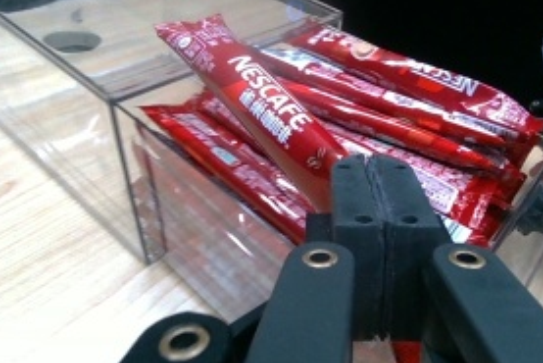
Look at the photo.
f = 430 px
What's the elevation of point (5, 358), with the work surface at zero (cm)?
It's 0.0 cm up.
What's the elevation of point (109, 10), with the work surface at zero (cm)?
It's 5.9 cm up.
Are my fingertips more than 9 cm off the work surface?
Yes.
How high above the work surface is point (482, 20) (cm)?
Its height is 6.4 cm.
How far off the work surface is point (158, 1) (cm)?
It's 5.8 cm up.
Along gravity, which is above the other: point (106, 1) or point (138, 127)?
Point (138, 127) is higher.
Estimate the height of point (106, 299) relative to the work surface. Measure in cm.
Its height is 0.0 cm.
